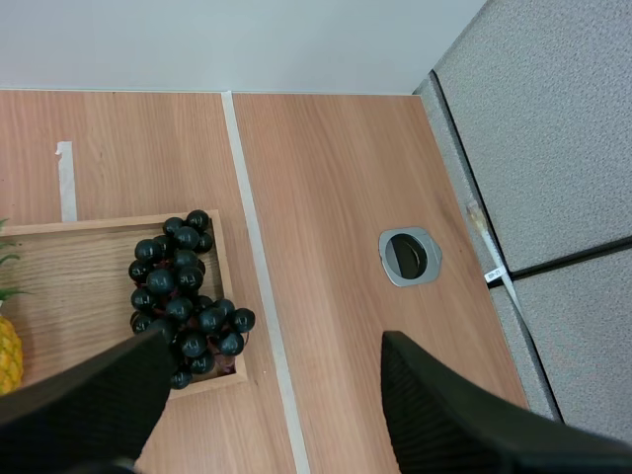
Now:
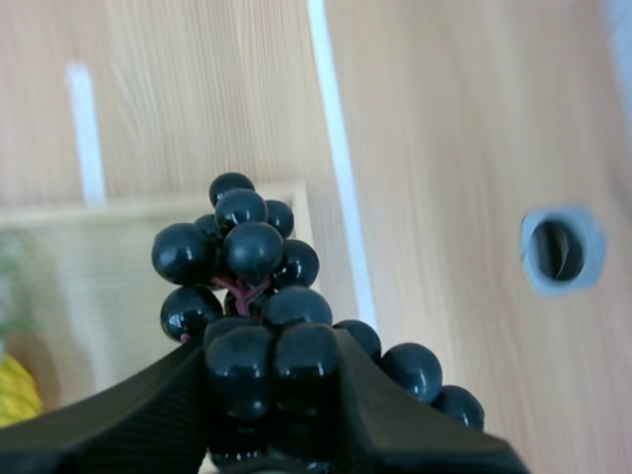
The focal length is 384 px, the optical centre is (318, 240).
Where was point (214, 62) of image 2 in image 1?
[158, 138]
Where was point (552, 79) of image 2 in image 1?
[392, 147]
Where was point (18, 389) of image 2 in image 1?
[11, 335]
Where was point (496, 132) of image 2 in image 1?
[355, 180]
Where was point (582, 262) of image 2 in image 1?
[425, 265]
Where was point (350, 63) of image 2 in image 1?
[251, 138]
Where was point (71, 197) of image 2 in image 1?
[53, 222]
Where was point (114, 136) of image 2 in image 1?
[86, 183]
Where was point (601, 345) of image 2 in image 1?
[446, 322]
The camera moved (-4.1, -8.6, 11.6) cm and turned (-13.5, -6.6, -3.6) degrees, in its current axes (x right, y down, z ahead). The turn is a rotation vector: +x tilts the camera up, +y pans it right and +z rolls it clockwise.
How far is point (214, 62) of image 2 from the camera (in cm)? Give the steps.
Same point in image 1: (158, 138)
Lens distortion: small
Corrected for the turn = (158, 138) rotated by (13.5, 6.6, 3.6) degrees = (205, 30)
Parallax in y = 30 - 62 = -32 px
Pixels from centre = 30 - 240 = -210 px
Depth = (focal length * move down - pixels from centre * move ahead) / parallax = (384 * (-8.6) - (-210) * 11.6) / (-32) = (-3302.4 - (-2436)) / (-32) = -866.4 / (-32) = 27.1 cm
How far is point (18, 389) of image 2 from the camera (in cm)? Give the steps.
Same point in image 1: (11, 335)
Lens distortion: small
Corrected for the turn = (11, 335) rotated by (13.5, 6.6, 3.6) degrees = (81, 223)
Parallax in y = 223 - 389 = -166 px
Pixels from centre = 223 - 240 = -17 px
Depth = (focal length * move down - pixels from centre * move ahead) / parallax = (384 * (-8.6) - (-17) * 11.6) / (-166) = (-3302.4 - (-197.2)) / (-166) = -3105.2 / (-166) = 18.7 cm
